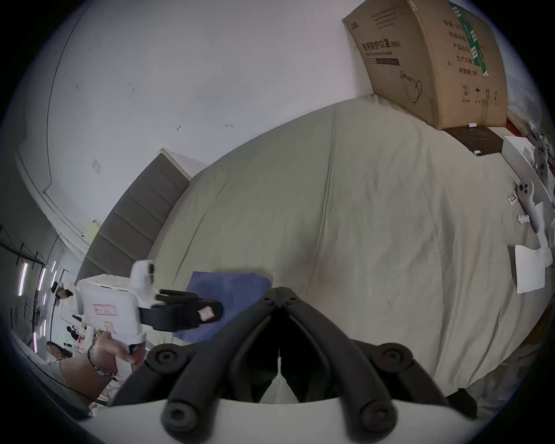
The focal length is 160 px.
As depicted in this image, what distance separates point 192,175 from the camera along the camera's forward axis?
1272 millimetres

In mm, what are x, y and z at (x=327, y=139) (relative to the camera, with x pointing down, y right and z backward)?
(-297, 180, -522)

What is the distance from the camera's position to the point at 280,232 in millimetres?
370

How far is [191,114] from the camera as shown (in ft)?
2.822

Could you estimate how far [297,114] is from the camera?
0.865 meters

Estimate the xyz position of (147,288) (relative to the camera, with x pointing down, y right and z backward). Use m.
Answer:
(0.092, -0.179, -0.168)

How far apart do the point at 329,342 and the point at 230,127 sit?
3.844 feet

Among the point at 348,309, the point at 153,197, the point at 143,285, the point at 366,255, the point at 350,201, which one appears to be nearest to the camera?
the point at 143,285

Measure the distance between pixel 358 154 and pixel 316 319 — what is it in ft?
1.486

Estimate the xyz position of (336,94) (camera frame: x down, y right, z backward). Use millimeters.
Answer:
(-749, 347, -727)

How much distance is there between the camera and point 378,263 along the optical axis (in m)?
0.224

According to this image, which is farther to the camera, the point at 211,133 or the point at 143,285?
the point at 211,133

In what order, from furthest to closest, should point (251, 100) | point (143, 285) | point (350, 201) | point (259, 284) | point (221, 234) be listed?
point (251, 100) → point (221, 234) → point (350, 201) → point (259, 284) → point (143, 285)

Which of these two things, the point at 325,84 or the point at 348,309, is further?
the point at 325,84

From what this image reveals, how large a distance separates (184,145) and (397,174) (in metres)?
1.328

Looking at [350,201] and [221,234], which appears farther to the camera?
[221,234]

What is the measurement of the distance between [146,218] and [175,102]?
80.2 cm

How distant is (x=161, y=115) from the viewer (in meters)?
0.828

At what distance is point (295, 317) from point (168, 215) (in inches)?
47.35

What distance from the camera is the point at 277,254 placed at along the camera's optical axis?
1.101 feet

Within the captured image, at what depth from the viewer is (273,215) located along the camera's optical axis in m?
0.416

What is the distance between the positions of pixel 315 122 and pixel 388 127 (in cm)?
37.2

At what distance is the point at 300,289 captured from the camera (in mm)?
266
